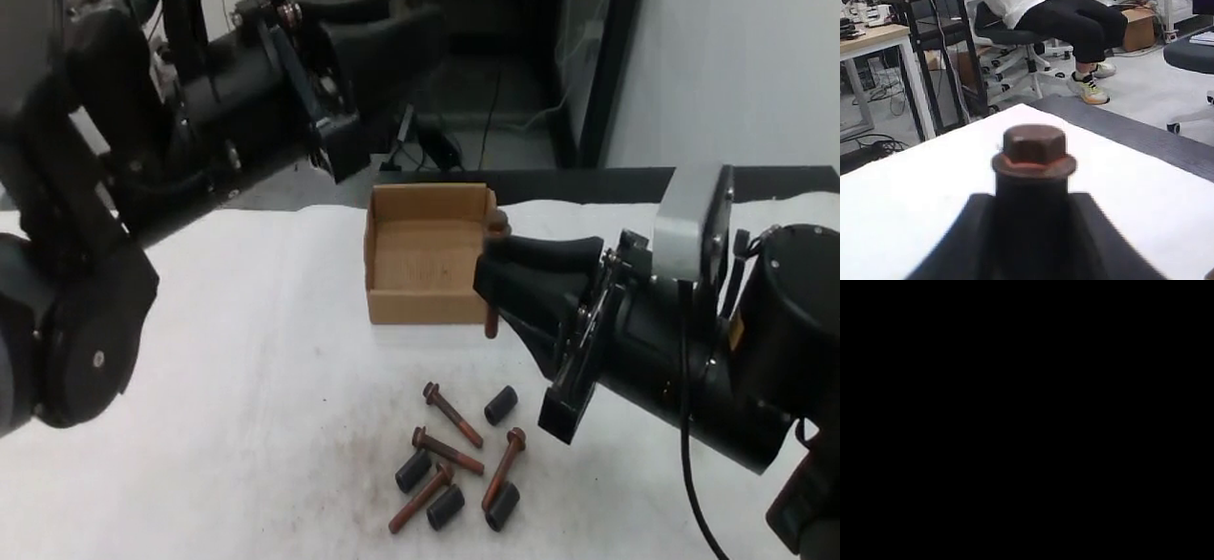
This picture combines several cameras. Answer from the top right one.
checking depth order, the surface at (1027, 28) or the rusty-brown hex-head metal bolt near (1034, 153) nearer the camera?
The rusty-brown hex-head metal bolt near (1034, 153) sits closer.
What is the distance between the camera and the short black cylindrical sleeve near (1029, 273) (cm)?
Close to 11.0 cm.
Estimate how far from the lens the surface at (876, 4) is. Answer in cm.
Somewhere near 192.5 cm.
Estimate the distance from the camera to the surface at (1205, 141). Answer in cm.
Depth: 205.0 cm.
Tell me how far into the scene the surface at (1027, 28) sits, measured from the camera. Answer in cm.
Looks like 247.1 cm.
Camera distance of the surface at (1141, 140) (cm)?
66.2 cm or so.
